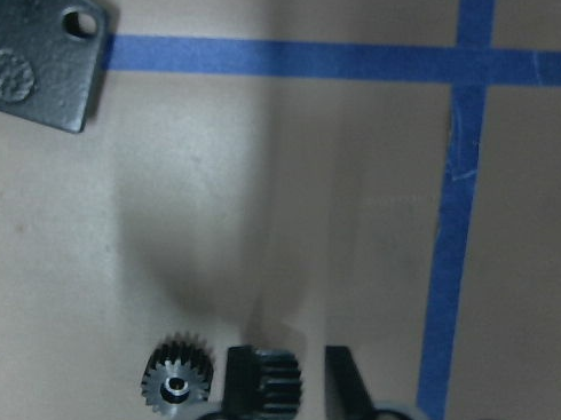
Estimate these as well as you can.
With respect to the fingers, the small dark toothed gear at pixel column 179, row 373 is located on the left.
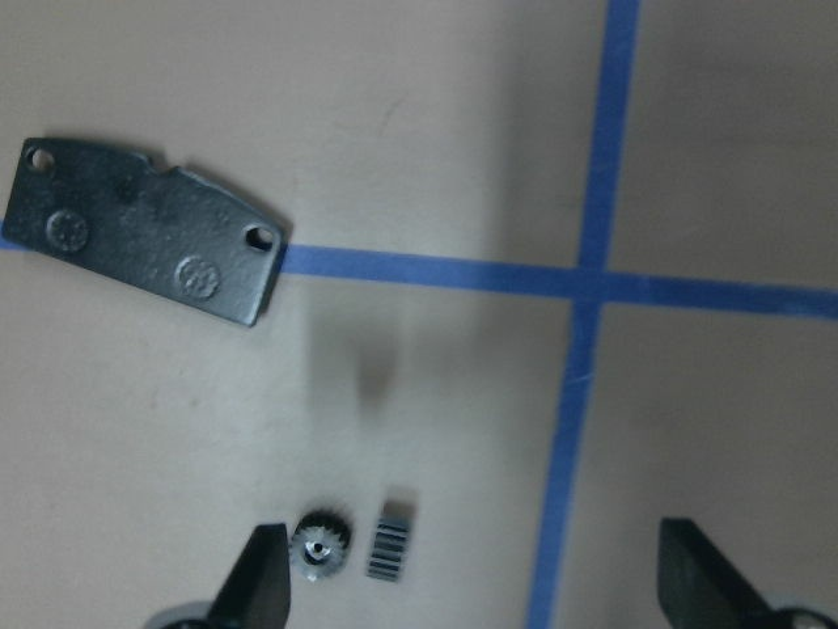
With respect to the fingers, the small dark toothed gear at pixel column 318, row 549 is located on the left.
